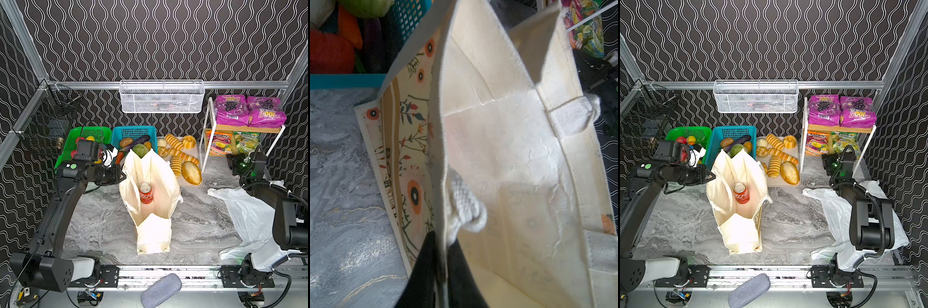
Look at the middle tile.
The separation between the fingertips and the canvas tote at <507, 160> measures 17.7 cm.
